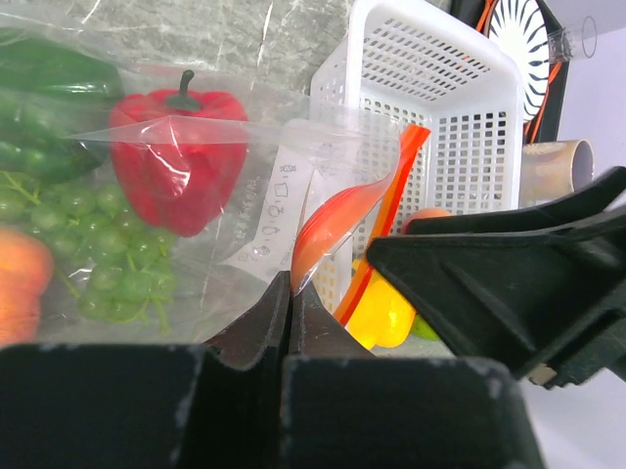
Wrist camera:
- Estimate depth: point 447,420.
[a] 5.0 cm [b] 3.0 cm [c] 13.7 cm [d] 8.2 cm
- [b]
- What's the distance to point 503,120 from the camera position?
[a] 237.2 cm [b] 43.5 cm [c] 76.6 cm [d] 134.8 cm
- [b]
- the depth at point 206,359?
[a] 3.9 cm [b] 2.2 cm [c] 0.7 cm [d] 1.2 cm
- [a]
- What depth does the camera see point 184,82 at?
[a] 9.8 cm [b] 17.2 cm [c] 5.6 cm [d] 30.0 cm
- [d]
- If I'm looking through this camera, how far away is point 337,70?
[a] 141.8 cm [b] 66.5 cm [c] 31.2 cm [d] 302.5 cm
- [c]
